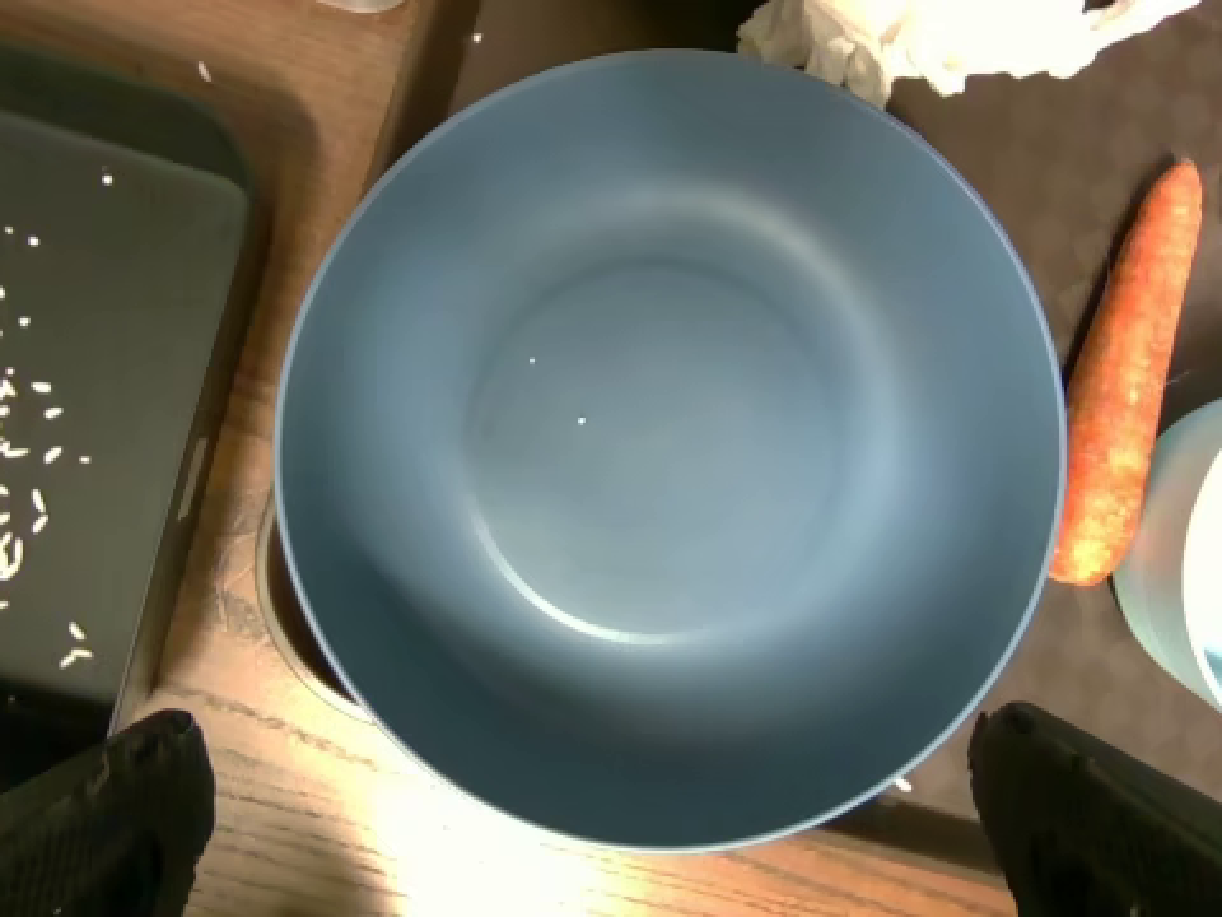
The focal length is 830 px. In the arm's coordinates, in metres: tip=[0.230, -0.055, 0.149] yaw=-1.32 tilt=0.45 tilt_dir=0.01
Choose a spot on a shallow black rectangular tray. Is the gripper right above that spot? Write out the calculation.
Shallow black rectangular tray: at (131, 281)
Going straight down, the gripper lands at: (523, 559)
Error right in the image: about -0.115 m
Error up in the image: about 0.080 m
Image right, in the arm's axes = (cos(yaw), sin(yaw)) = (cos(-1.32), sin(-1.32)) = (0.248, -0.969)
Image up, in the arm's axes = (-sin(yaw), cos(yaw)) = (0.969, 0.248)
Move = error right * image right + error up * image up = -0.115 * (0.248, -0.969) + 0.080 * (0.969, 0.248) = (0.049, 0.131) m
Goal = tip + move = (0.230, -0.055) + (0.049, 0.131) = (0.279, 0.076) m
Distance to move = sqrt(0.049^2 + 0.131^2) = 0.140 m
Lined up (within 0.02 m)? 0.140 >= 0.02, so no
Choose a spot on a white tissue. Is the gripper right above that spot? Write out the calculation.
White tissue: at (866, 42)
Going straight down, the gripper lands at: (523, 559)
Error right in the image: about 0.095 m
Error up in the image: about 0.151 m
Image right, in the arm's axes = (cos(yaw), sin(yaw)) = (cos(-1.32), sin(-1.32)) = (0.248, -0.969)
Image up, in the arm's axes = (-sin(yaw), cos(yaw)) = (0.969, 0.248)
Move = error right * image right + error up * image up = 0.095 * (0.248, -0.969) + 0.151 * (0.969, 0.248) = (0.170, -0.055) m
Goal = tip + move = (0.230, -0.055) + (0.170, -0.055) = (0.400, -0.110) m
Distance to move = sqrt(0.170^2 + (-0.055)^2) = 0.179 m
Lined up (within 0.02 m)? 0.179 >= 0.02, so no
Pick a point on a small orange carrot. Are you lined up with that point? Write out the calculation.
Small orange carrot: at (1116, 396)
Going straight down, the gripper lands at: (523, 559)
Error right in the image: about 0.173 m
Error up in the image: about 0.052 m
Image right, in the arm's axes = (cos(yaw), sin(yaw)) = (cos(-1.32), sin(-1.32)) = (0.248, -0.969)
Image up, in the arm's axes = (-sin(yaw), cos(yaw)) = (0.969, 0.248)
Move = error right * image right + error up * image up = 0.173 * (0.248, -0.969) + 0.052 * (0.969, 0.248) = (0.093, -0.155) m
Goal = tip + move = (0.230, -0.055) + (0.093, -0.155) = (0.323, -0.210) m
Distance to move = sqrt(0.093^2 + (-0.155)^2) = 0.181 m
Lined up (within 0.02 m)? 0.181 >= 0.02, so no
